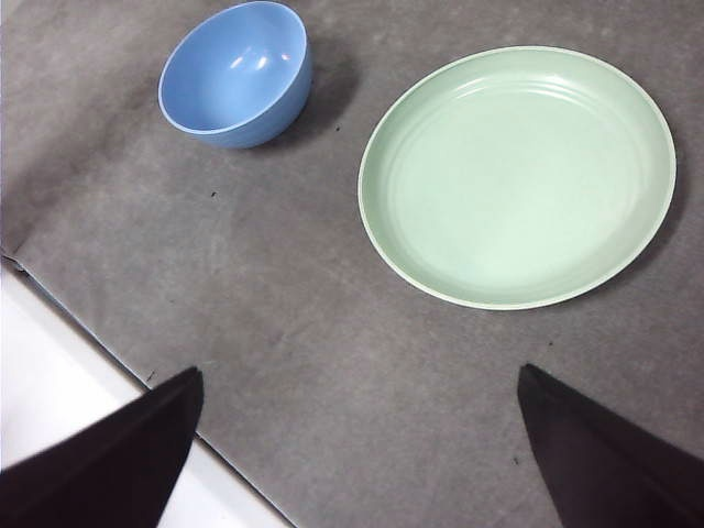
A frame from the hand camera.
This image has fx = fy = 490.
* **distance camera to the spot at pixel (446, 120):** 0.378 m
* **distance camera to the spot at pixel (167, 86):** 0.426 m
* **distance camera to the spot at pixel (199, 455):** 0.341 m
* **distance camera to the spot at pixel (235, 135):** 0.391 m
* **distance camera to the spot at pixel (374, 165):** 0.368 m
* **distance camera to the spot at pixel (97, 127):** 0.515 m
